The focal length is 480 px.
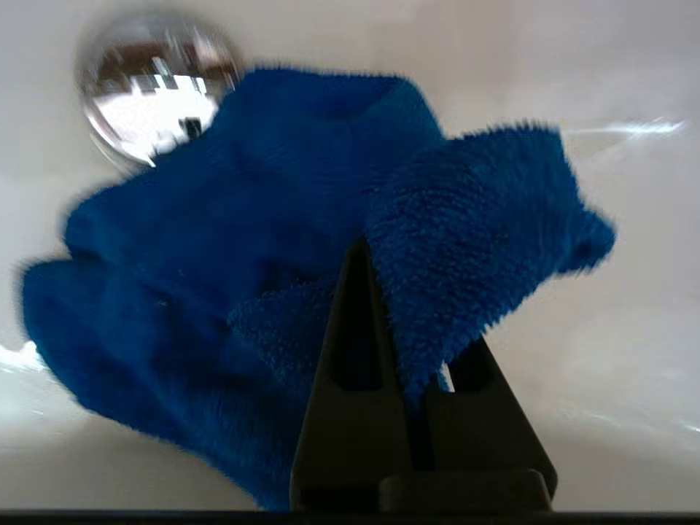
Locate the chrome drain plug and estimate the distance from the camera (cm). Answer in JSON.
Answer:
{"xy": [154, 84], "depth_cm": 21.5}

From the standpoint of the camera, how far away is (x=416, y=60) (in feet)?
0.758

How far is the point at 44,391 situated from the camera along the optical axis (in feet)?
0.710

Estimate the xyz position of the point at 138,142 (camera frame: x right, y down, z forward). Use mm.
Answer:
(-98, -56, 219)

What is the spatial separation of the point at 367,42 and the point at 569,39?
97 mm

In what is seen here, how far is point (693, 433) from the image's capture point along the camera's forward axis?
0.718 feet

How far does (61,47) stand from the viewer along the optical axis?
0.221 m

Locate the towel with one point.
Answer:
(230, 240)

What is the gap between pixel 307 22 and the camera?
225 mm

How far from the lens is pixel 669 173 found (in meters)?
0.229

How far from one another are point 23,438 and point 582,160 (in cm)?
29.6

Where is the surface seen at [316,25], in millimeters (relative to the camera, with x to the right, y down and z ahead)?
(-16, -113, 226)

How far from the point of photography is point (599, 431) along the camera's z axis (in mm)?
224

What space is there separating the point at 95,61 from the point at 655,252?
0.282 m

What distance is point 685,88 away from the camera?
0.221 metres

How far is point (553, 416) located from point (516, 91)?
16.0 centimetres
